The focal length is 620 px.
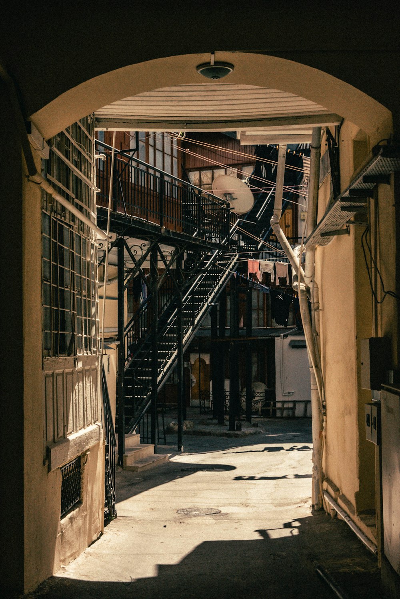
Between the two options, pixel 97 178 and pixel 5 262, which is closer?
pixel 5 262

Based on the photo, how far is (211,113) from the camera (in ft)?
25.9

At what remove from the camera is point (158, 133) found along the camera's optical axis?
68.0ft

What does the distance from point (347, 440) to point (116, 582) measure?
11.2ft

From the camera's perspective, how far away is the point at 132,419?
14562mm

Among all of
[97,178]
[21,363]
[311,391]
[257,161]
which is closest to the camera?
[21,363]

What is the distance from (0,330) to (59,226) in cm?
195

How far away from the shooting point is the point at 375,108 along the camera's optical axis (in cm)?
536

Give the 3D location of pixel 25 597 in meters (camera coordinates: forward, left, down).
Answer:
(4.92, 1.38, 2.36)

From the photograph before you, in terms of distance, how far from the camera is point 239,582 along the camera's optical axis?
6207 millimetres

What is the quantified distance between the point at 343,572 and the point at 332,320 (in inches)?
152

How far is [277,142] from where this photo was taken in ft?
32.4

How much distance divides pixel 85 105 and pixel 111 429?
18.7ft

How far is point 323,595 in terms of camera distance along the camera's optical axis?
5.55 meters

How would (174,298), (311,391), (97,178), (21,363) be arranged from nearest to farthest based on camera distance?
(21,363) < (311,391) < (97,178) < (174,298)

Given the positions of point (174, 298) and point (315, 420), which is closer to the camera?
point (315, 420)

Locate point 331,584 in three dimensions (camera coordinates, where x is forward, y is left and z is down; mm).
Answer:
(5535, -1167, 2538)

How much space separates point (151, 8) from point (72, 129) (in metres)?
2.63

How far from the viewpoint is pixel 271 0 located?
17.3ft

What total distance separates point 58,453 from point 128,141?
530 inches

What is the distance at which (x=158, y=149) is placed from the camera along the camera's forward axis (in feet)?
69.5

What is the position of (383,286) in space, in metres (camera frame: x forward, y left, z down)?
(5.46, -1.60, -0.12)
